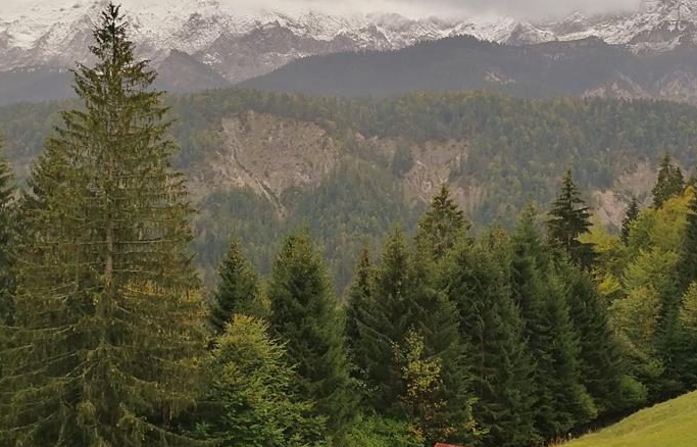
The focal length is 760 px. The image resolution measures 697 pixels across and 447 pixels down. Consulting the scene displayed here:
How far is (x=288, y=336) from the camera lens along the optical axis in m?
52.1

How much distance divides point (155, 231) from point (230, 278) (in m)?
12.3

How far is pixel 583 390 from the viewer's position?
6789 cm

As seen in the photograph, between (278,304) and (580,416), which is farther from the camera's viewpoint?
(580,416)

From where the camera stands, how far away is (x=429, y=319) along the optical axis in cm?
6049

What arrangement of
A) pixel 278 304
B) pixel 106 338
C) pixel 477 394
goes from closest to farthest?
pixel 106 338, pixel 278 304, pixel 477 394

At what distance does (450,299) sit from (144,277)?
3334 cm

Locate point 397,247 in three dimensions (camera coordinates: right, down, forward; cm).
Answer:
(394, 199, 6230)

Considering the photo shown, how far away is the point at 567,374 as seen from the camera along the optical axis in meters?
68.4

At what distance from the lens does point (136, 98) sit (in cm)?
4008

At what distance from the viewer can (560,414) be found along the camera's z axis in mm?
67326

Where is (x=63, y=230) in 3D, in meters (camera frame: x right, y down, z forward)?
(-14.65, 0.36, 38.62)

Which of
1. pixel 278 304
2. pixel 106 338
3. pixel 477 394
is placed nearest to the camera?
pixel 106 338

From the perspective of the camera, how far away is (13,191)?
4597cm

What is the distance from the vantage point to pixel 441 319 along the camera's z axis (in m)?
61.0

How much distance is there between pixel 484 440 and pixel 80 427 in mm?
36445

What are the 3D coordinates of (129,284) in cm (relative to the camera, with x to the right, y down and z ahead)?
(-1135, 315, 3888)

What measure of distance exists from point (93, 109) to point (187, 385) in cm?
1534

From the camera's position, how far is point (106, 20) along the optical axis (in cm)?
4115

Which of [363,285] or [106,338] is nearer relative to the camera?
[106,338]

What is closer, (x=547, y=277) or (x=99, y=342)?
(x=99, y=342)

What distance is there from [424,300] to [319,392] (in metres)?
13.4

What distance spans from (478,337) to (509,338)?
8.63 feet
